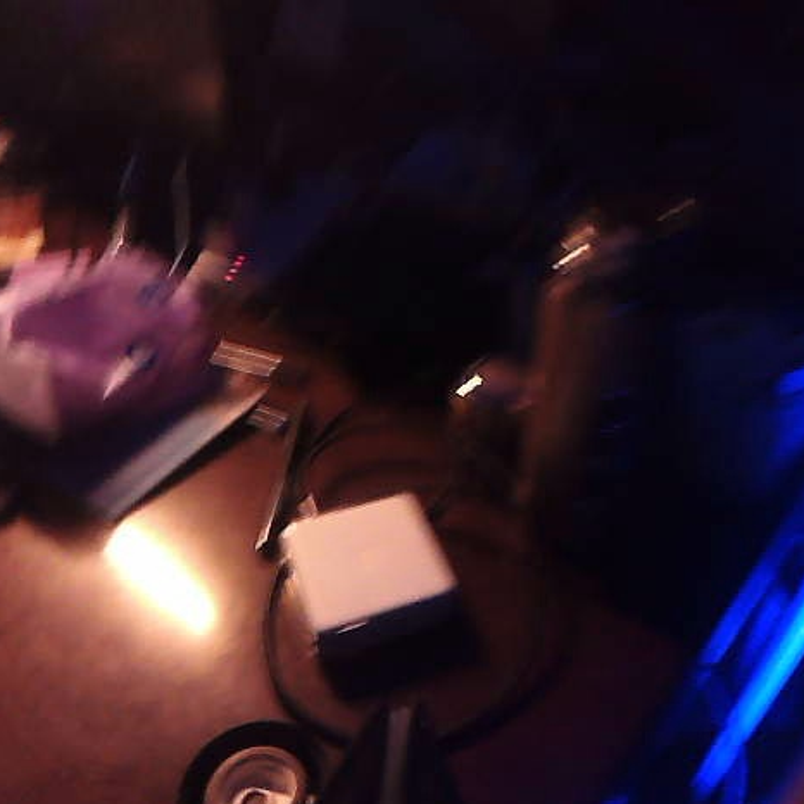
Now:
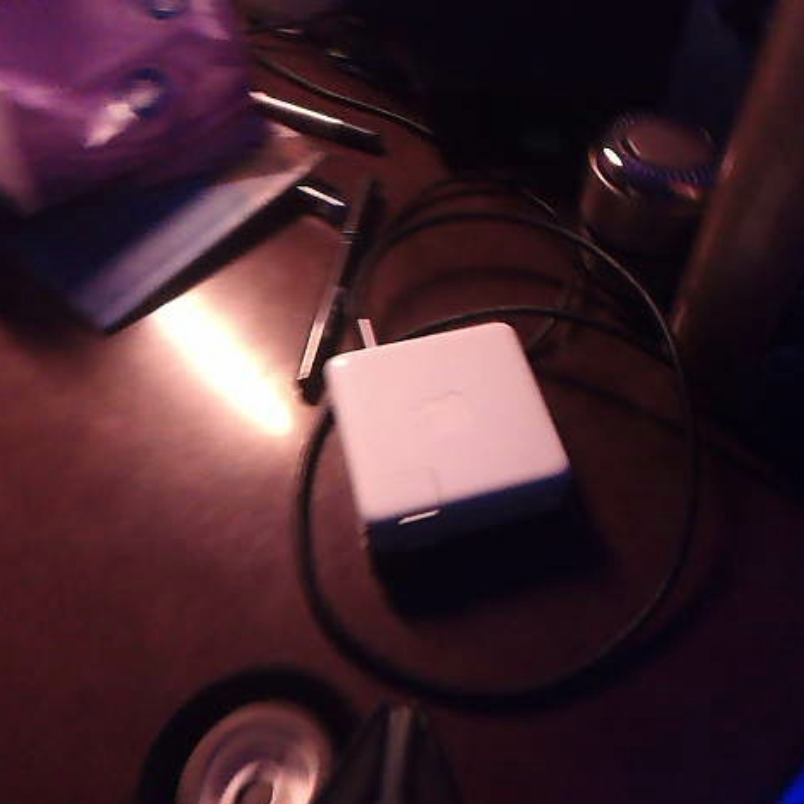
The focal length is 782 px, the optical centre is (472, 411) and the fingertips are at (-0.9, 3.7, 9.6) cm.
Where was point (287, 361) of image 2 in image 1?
[246, 535]
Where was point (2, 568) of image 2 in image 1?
[45, 692]
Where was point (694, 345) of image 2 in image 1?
[533, 504]
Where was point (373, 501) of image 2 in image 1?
[321, 617]
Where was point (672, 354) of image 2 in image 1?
[519, 511]
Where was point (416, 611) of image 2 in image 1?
[352, 696]
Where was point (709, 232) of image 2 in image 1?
[529, 431]
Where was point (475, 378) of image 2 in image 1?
[390, 532]
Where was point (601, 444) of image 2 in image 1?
[479, 574]
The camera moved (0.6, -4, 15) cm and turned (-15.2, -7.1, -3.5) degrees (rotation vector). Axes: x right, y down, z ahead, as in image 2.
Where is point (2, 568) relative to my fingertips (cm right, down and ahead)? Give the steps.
Match in image 1: (45, 692)
Lens distortion: small
With the camera's turn undone = (45, 692) rotated by (15.2, 7.1, 3.5) degrees = (173, 444)
Disparity in x = 173 − 2 = 171 px
Pixels from centre = 173 − 472 = -299 px
Depth = (focal length × move right − pixels from centre × move ahead) ÷ disparity = (782 × 0.6 − (-299) × 15) ÷ 171 = (469.2 − (-4485)) ÷ 171 = 4954.2 ÷ 171 = 29.0 cm
Right of the camera ≈ -17.3 cm
Down from the camera ≈ 5.8 cm
Offset = (right, down, depth) − fingertips = (-17.3, 5.8, 29.0) − (-0.9, 3.7, 9.6) = (-16.4, 2.1, 19.4) cm
Between the fingers? no
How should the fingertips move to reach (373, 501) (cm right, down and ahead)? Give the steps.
Match in image 1: (321, 617)
Lens distortion: small
With the camera's turn undone = (321, 617) rotated by (15.2, 7.1, 3.5) degrees = (418, 397)
Disparity in y = 397 − 501 = -104 px
Pixels from centre = 397 − 411 = -14 px
Depth = (focal length × move down − pixels from centre × move ahead) ÷ disparity = (782 × (-4) − (-14) × 15) ÷ (-104) = (-3128 − (-210)) ÷ (-104) = -2918 ÷ (-104) = 28.1 cm
Right of the camera = (x − centre x) × depth ÷ focal length = (373 − 472) × 28.1 ÷ 782 = -3.6 cm
Down from the camera = (y − centre y) × depth ÷ focal length = (501 − 411) × 28.1 ÷ 782 = 3.2 cm
Offset = (right, down, depth) − fingertips = (-3.6, 3.2, 28.1) − (-0.9, 3.7, 9.6) = (-2.7, -0.5, 18.5) cm
Between the fingers? no
